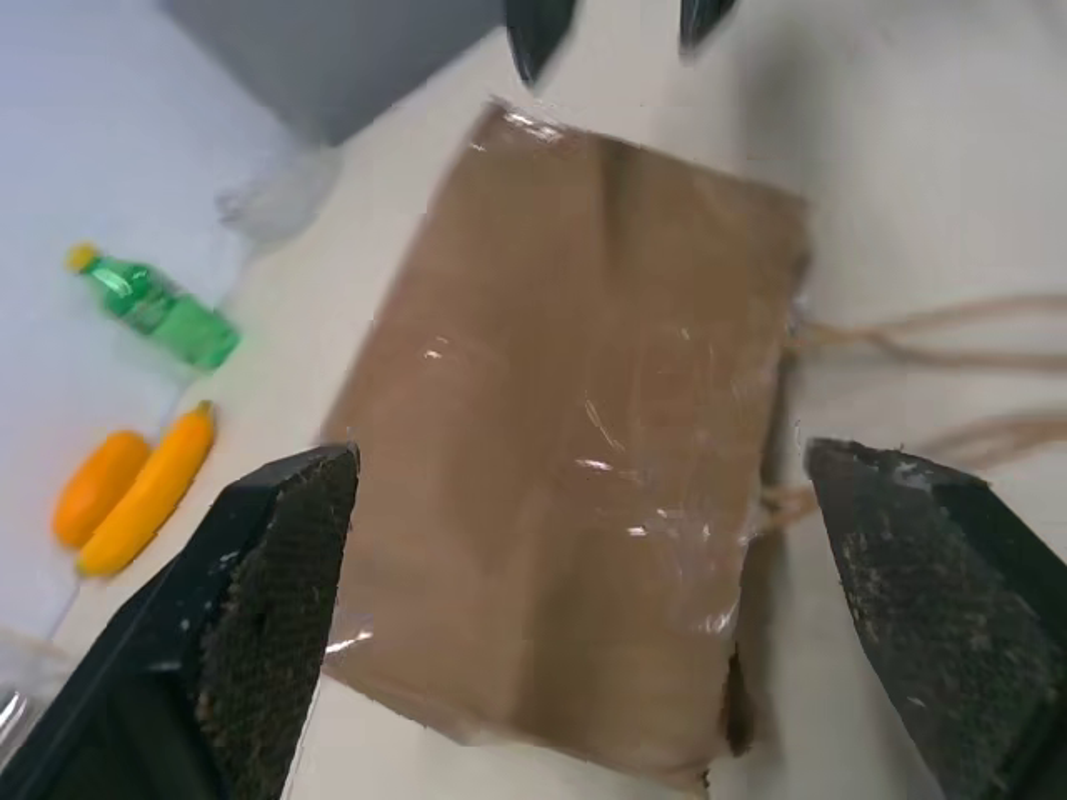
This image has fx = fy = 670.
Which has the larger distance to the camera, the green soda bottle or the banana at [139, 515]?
The green soda bottle.
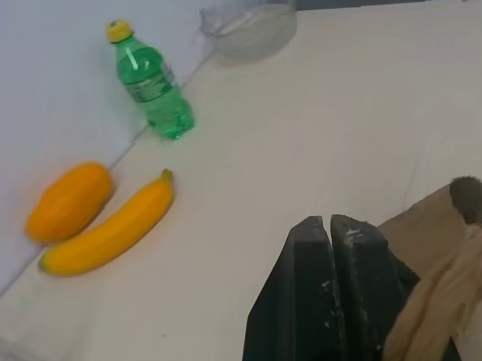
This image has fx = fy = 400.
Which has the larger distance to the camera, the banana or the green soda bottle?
The green soda bottle.
